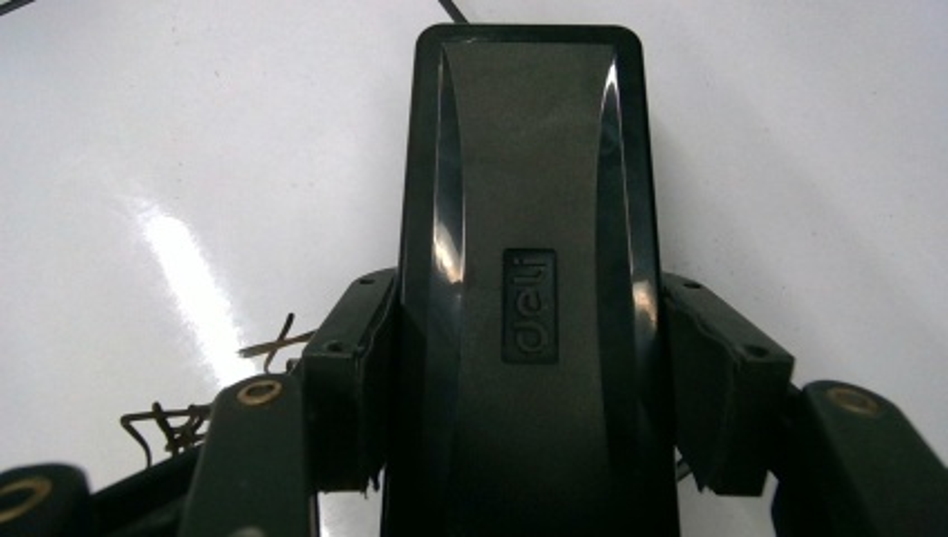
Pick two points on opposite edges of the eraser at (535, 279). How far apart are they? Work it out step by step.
Physical span ≈ 4.2 cm
Edge pixels: (399, 279), (658, 279)
Span in the image = 658 - 399 = 259 px
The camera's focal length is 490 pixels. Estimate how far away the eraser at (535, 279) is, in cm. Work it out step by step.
Depth = focal length * physical span / span in the image = 490 * 4.2 / 259 = 7.9 cm
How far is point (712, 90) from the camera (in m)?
0.136
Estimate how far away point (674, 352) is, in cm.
7.6
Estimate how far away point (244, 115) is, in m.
0.133
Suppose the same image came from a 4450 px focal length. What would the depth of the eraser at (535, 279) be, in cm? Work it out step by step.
Depth = focal length * physical span / span in the image = 4450 * 4.2 / 259 = 72.2 cm
